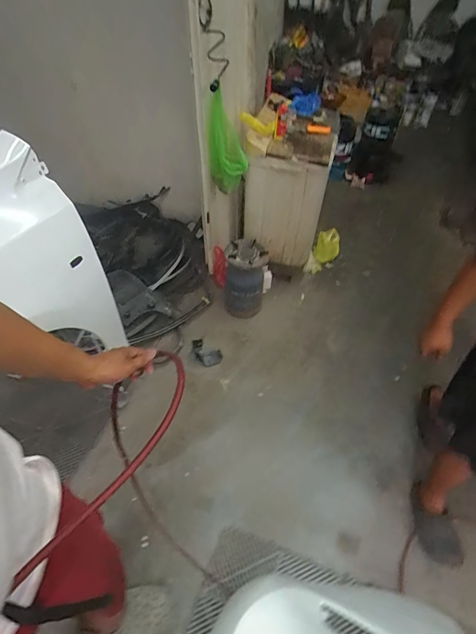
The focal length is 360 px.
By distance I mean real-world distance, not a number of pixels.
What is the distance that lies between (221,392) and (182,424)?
226 mm

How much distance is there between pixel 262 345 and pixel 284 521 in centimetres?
81.0

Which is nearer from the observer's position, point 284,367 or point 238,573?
point 238,573

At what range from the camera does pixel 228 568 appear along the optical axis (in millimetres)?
1146

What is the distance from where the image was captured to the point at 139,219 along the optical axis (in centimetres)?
220.6

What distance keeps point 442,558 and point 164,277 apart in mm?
1688

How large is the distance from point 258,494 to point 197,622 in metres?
0.425

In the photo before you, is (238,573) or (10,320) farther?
(238,573)

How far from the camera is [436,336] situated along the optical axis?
0.888 metres

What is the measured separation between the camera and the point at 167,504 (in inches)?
50.74

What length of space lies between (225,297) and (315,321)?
513 millimetres

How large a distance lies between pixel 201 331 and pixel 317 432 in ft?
2.413

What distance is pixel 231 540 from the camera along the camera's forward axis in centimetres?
121.5

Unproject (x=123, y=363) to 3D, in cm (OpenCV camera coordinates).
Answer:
(-20.8, 8.5, 65.0)

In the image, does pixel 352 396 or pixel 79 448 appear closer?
pixel 79 448

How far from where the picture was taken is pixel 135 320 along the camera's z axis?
1787mm

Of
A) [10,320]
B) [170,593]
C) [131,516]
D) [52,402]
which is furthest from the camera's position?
[52,402]

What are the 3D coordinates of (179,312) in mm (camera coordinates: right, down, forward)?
(-302, -21, 1860)

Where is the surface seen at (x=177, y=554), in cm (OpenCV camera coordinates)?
(-20.0, 78.7, 118.5)

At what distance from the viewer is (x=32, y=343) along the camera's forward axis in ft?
1.747

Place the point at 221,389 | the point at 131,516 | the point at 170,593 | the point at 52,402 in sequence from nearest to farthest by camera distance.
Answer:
the point at 170,593
the point at 131,516
the point at 52,402
the point at 221,389

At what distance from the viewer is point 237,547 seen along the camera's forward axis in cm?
119.8

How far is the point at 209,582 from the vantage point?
1115mm
